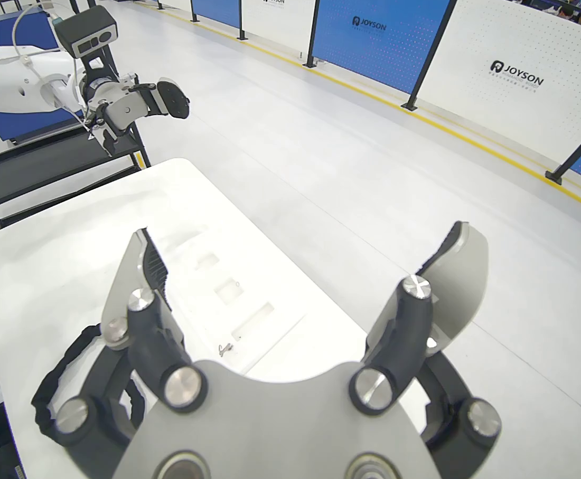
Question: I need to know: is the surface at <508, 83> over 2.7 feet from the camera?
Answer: yes

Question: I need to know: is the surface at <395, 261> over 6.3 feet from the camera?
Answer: no

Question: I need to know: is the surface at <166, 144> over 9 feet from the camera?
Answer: no

